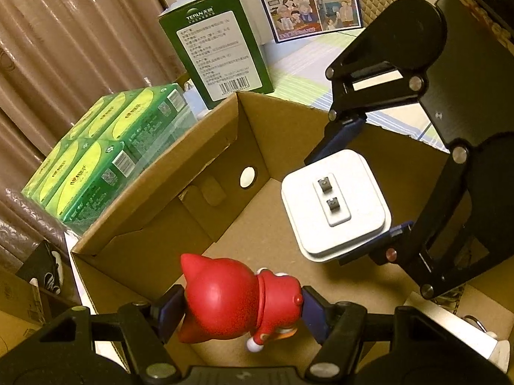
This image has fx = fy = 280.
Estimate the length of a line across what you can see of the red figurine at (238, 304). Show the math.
True size ≈ 5.9 cm
Opposite edges: (185, 297), (301, 313)
Size in the image = √((301 − 185)² + (313 − 297)²) = 117 px
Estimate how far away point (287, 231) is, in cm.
29.4
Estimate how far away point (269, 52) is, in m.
0.55
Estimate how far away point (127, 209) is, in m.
0.22
